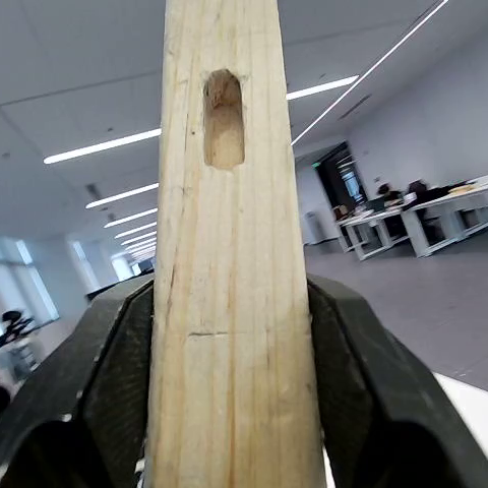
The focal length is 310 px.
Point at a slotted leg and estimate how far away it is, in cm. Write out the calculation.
Position in the image: (228, 202)
Endpoints: (157, 244), (302, 244)
Apparent size = 302 - 157 = 145 px
Physical size ≈ 3.9 cm
Distance = focal length * physical size / apparent size = 310 * 3.9 / 145 = 8.3 cm
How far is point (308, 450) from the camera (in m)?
0.07
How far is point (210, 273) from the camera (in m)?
0.08
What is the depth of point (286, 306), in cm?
7.4
